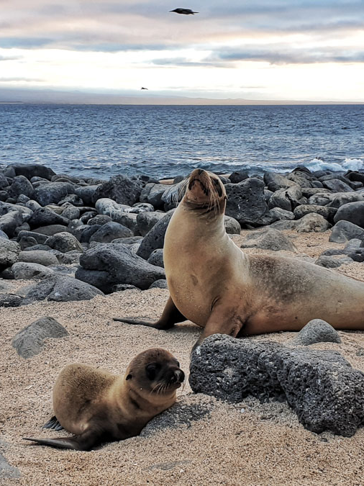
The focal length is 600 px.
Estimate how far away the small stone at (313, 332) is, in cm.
465.6
